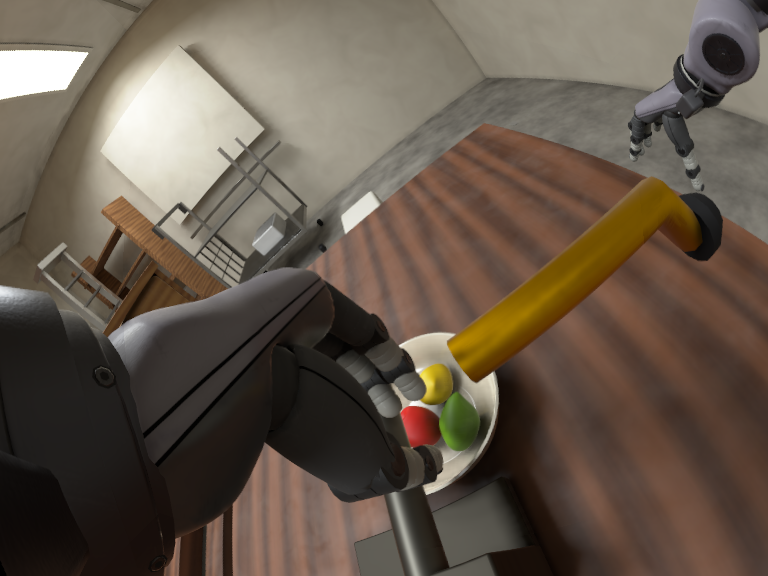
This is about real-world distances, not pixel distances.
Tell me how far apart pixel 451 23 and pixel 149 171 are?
398.8 centimetres

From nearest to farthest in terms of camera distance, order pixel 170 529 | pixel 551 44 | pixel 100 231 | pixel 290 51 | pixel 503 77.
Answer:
1. pixel 170 529
2. pixel 551 44
3. pixel 290 51
4. pixel 503 77
5. pixel 100 231

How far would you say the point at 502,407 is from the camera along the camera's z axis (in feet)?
0.85

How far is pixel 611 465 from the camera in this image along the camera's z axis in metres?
0.17

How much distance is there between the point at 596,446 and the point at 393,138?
4042 millimetres

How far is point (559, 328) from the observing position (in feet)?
0.88

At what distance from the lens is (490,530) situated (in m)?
0.18

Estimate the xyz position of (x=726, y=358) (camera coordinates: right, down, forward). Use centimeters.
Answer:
(24.9, 5.1, 14.6)

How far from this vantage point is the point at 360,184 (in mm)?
3638

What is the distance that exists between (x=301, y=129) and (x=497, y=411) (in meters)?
3.90

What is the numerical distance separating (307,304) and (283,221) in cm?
342.5

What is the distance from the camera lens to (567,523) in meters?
0.16

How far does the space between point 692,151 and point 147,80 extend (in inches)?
177.64

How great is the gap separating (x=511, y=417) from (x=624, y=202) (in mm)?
203

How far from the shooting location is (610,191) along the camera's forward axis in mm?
310

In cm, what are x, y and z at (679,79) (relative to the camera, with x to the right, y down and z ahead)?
(30.5, -21.5, 19.6)

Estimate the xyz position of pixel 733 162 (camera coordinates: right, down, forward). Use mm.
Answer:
(1626, -584, 845)

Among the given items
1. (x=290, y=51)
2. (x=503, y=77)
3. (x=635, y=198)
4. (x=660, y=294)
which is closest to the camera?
(x=635, y=198)

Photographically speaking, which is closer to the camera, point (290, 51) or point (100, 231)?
point (290, 51)

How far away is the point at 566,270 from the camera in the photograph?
0.340ft

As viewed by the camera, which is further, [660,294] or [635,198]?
[660,294]

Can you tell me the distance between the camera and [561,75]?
2239mm

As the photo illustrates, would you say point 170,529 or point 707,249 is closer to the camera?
point 170,529
